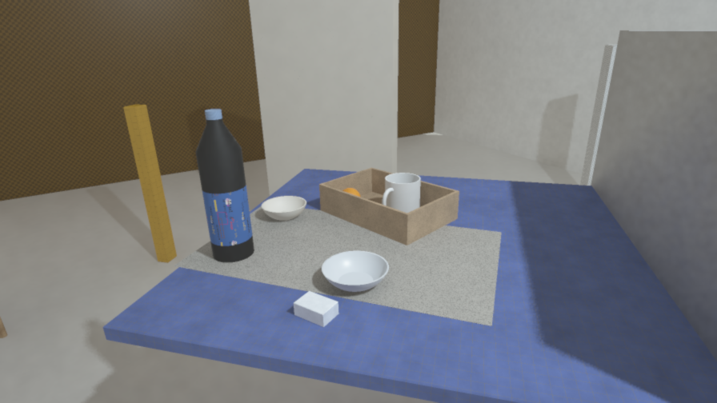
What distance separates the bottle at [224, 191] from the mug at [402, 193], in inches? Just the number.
16.7

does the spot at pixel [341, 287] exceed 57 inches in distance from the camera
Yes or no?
no

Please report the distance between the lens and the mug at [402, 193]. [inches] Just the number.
41.1

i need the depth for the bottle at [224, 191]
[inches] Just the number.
33.1

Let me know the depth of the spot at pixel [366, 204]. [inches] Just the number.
39.8

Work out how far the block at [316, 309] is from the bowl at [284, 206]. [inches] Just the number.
19.7

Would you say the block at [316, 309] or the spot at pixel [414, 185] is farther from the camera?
spot at pixel [414, 185]

